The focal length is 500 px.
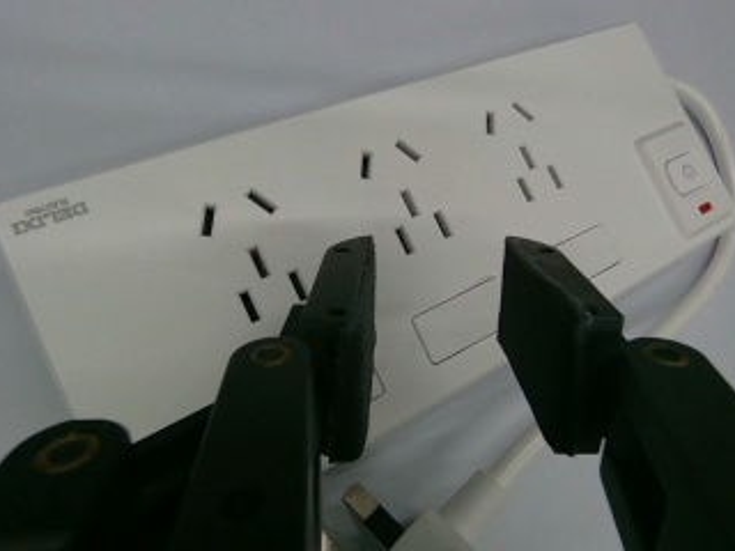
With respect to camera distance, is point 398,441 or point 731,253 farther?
point 731,253

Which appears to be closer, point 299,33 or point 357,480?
point 357,480

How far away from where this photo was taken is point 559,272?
86mm

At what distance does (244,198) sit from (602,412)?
94 mm

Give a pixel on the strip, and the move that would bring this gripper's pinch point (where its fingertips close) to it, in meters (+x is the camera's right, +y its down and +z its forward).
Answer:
[148,285], offset (-0.068, 0.000, 0.006)

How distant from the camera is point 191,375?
0.377 ft

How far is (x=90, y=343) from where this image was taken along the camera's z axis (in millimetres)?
112

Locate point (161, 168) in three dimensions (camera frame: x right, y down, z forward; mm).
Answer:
(-49, -26, 123)

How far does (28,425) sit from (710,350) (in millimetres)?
221

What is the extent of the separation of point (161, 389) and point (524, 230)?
0.104 meters

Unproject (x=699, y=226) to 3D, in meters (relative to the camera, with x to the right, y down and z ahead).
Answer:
(0.113, -0.017, 0.161)

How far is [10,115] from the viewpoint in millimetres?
142

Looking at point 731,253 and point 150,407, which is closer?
point 150,407

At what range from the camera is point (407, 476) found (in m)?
0.142

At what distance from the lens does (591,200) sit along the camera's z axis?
0.154 meters

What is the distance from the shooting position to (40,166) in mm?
141

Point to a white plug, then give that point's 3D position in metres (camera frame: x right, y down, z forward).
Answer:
[382, 520], at (0.004, 0.061, 0.123)

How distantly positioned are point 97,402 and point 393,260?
7.5 centimetres

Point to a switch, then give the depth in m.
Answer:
(685, 175), 0.164 m

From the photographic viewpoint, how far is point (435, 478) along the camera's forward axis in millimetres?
143
